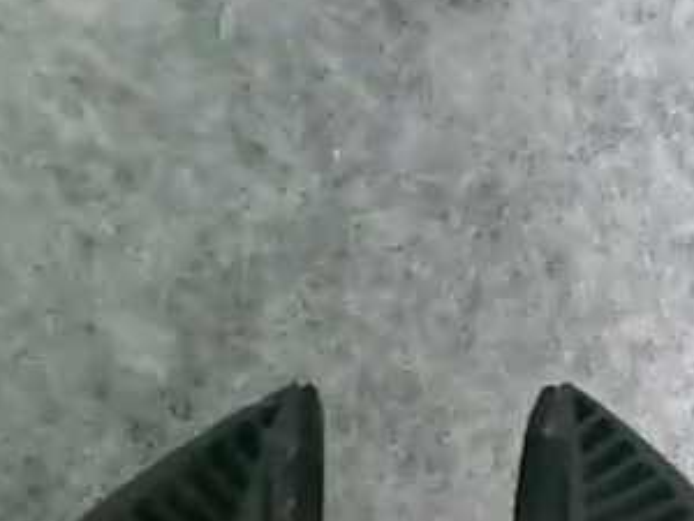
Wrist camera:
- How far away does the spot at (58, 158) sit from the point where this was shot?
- Around 13.4cm.
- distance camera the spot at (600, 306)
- The depth is 16.3cm.
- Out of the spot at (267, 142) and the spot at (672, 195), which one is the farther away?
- Farther: the spot at (672, 195)
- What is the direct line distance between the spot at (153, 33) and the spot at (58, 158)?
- About 2.1cm apart.
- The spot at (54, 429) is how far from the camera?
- Looks like 13.5cm.
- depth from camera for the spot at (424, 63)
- About 15.1cm.
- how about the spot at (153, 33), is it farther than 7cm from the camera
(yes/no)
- Yes.
